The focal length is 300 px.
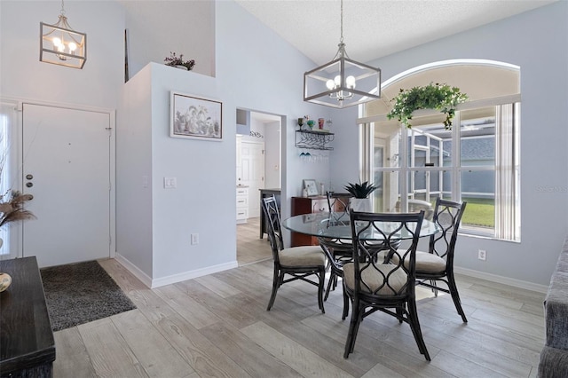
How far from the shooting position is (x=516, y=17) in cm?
313

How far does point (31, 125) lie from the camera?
3.60 metres

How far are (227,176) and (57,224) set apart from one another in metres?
2.32

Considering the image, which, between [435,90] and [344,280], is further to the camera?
[435,90]

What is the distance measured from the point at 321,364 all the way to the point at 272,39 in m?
3.97

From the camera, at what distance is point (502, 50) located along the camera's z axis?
3236 millimetres

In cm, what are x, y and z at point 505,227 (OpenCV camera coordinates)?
(252, 44, 337)

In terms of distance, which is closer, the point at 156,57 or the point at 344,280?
the point at 344,280

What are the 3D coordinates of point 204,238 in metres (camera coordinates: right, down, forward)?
(-0.94, 0.58, 3.51)

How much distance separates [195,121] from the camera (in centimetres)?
335

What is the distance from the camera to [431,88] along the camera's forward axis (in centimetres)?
368

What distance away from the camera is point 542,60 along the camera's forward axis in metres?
2.98

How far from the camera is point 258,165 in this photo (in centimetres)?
840

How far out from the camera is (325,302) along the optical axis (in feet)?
9.14

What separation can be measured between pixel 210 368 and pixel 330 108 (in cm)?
413

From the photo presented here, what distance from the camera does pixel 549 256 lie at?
2.98 m

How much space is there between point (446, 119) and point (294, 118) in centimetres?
206

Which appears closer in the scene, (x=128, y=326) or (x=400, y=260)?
(x=400, y=260)

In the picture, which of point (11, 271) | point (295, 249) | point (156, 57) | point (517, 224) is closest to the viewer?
point (11, 271)

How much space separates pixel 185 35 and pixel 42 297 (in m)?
4.03

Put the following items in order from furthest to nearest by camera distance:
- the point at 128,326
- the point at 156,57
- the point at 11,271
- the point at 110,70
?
1. the point at 156,57
2. the point at 110,70
3. the point at 128,326
4. the point at 11,271

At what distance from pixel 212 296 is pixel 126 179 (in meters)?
2.05

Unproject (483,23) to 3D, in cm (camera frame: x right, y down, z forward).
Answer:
(224, -186, 332)
